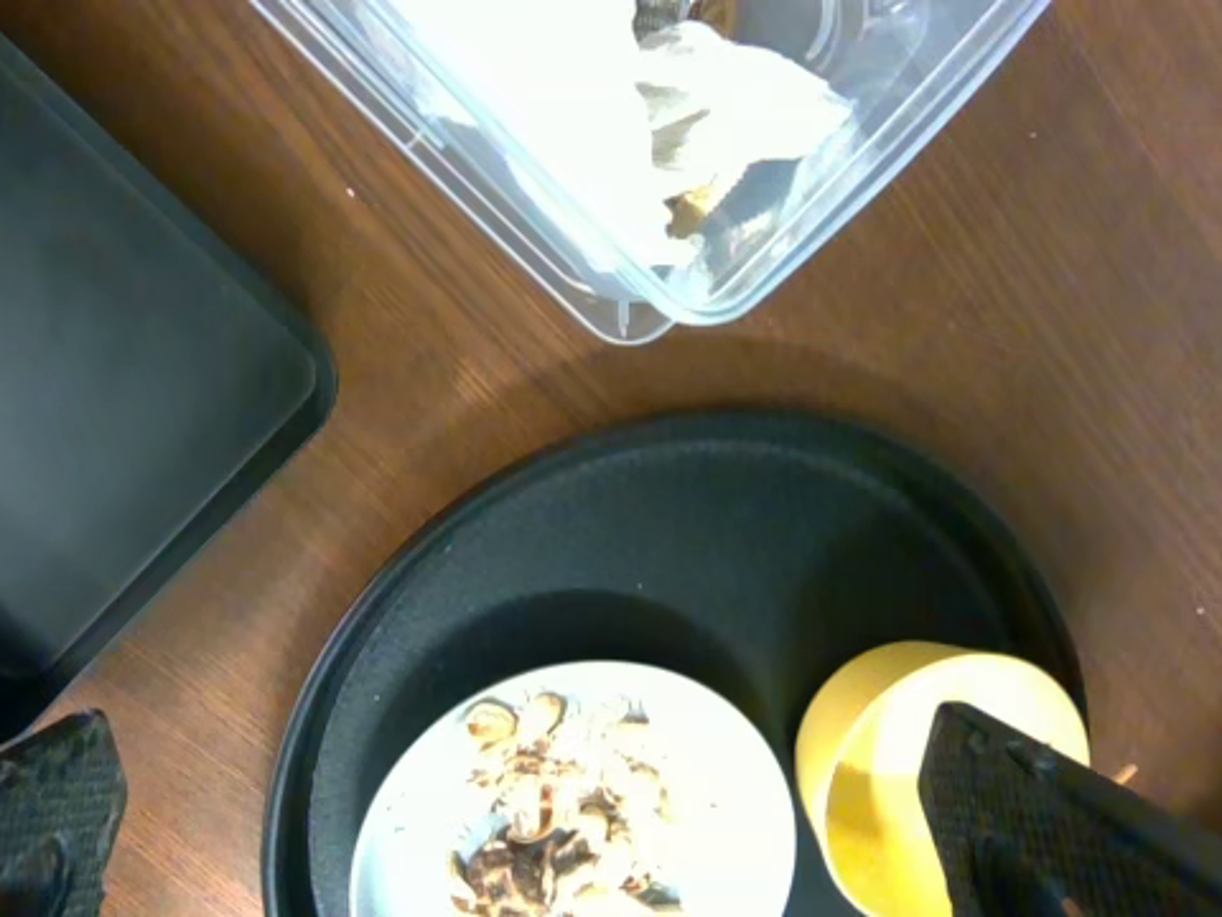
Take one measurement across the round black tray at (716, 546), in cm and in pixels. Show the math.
Physical size ≈ 30.6 cm
Edges: (289, 727), (1002, 524)
Size in the image = √((1002 − 289)² + (727 − 524)²) = 741 px
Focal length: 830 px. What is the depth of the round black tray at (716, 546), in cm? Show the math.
Distance = focal length × physical size ÷ size in the image = 830 × 30.6 ÷ 741 = 34.3 cm
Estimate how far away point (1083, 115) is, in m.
0.354
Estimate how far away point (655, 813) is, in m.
0.343
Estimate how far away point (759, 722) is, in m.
0.362
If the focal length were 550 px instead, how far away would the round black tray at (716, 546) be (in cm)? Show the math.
Distance = focal length × physical size ÷ size in the image = 550 × 30.6 ÷ 741 = 22.7 cm
